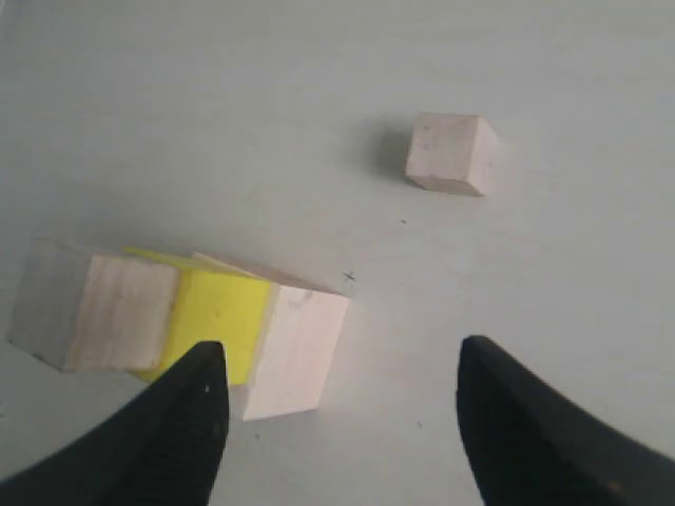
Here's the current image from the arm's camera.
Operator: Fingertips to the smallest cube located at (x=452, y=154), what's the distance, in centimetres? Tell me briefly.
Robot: Estimated at 20.7 cm.
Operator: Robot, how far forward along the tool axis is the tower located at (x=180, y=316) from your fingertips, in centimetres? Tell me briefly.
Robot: The tower located at (x=180, y=316): 12.7 cm.
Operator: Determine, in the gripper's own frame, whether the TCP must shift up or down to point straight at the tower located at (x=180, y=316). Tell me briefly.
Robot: It's down in the gripper's frame.
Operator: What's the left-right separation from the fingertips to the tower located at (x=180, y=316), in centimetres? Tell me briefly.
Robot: 7.7 cm left or so.
